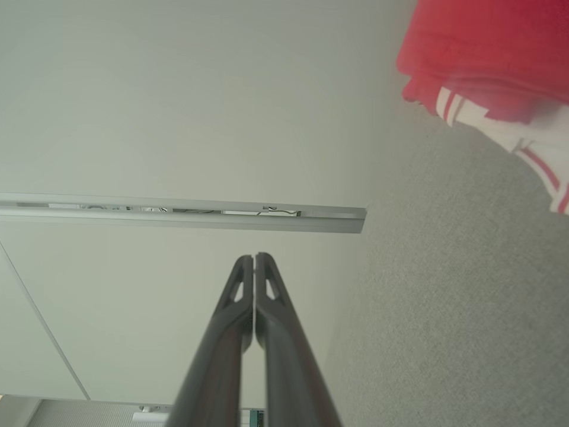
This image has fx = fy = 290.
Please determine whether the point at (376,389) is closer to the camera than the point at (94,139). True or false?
True.

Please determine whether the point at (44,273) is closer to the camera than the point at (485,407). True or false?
False.

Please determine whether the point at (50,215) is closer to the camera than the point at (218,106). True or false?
False.

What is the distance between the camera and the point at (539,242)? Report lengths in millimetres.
156

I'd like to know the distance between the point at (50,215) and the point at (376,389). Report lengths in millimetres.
850

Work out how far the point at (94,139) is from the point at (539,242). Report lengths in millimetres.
763

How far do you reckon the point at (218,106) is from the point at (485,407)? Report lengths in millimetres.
616

